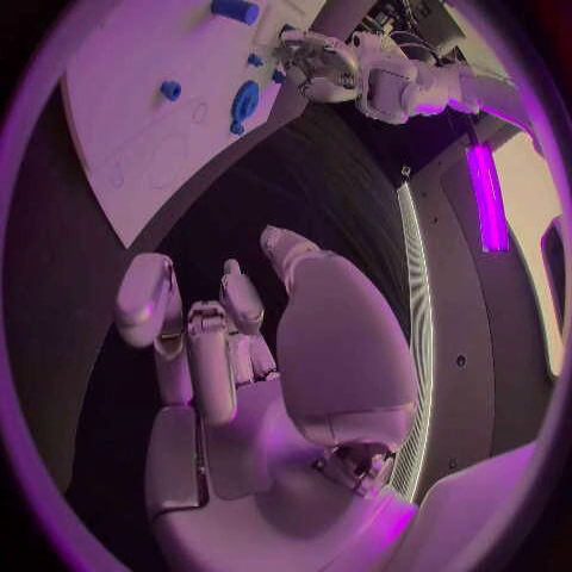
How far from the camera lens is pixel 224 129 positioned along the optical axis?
8.20 inches

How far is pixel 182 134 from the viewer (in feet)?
0.452

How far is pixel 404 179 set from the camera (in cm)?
218.4

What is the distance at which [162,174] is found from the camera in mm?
149

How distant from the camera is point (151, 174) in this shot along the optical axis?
131 millimetres

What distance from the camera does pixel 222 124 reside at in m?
0.195

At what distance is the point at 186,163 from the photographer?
0.597 feet

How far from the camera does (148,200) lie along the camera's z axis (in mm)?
149
